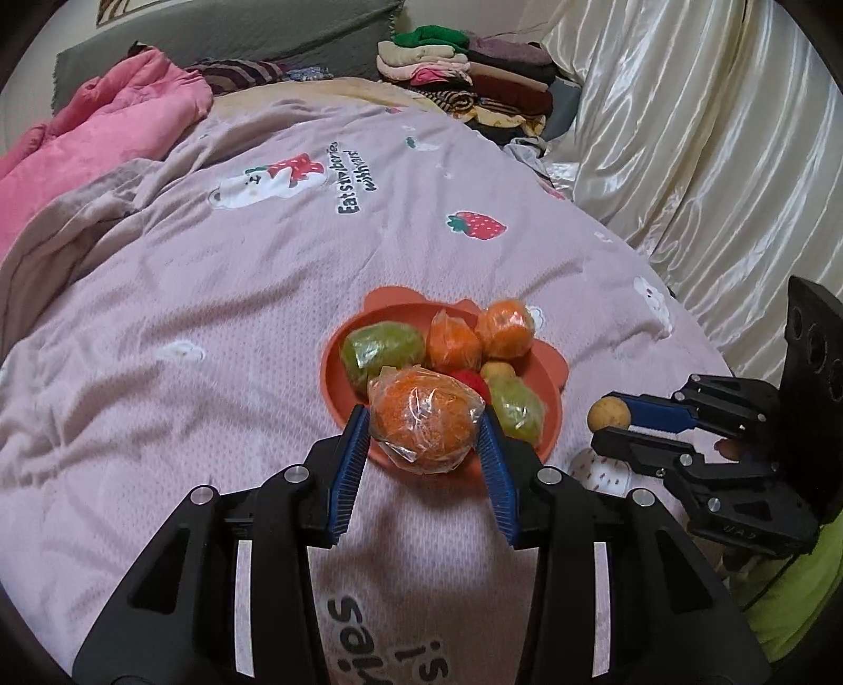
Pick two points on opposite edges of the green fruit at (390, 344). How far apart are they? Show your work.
Real span ≈ 5.0 cm
Edges: (345, 368), (418, 330)
Span in the image = √((418 - 345)² + (368 - 330)²) = 82 px
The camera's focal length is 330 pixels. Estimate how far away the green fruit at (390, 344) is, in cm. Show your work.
Depth = focal length × real span / span in the image = 330 × 5.0 / 82 = 20.1 cm
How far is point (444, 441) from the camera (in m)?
0.099
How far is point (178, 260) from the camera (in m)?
0.218
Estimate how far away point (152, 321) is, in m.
0.166
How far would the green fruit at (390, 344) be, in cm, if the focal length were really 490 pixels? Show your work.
Depth = focal length × real span / span in the image = 490 × 5.0 / 82 = 29.9 cm
